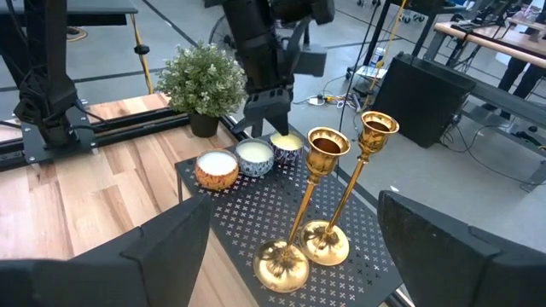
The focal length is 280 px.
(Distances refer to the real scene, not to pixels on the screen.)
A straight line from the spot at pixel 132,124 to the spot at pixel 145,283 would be 72 centimetres long.
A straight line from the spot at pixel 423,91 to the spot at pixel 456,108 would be 26 centimetres long.
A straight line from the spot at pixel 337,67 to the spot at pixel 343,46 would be 81 centimetres long.
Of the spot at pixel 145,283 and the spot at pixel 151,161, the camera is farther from the spot at pixel 151,161.
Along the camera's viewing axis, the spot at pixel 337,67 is 335 centimetres out.
